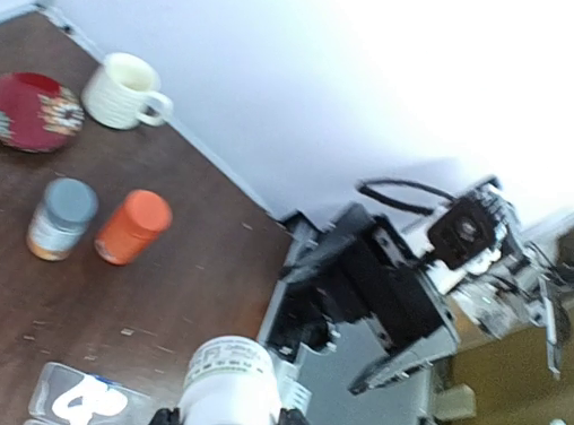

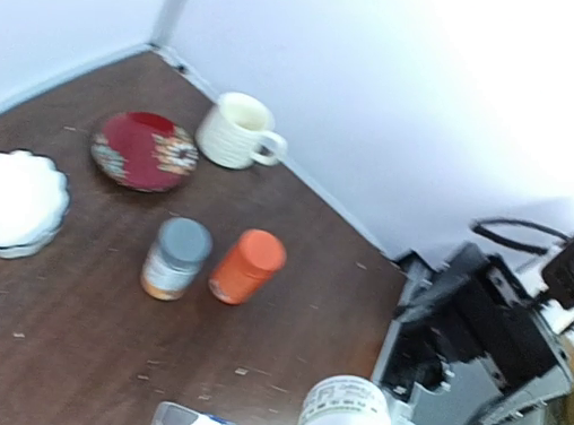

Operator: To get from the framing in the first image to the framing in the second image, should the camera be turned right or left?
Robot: left
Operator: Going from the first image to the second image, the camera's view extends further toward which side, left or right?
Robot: left
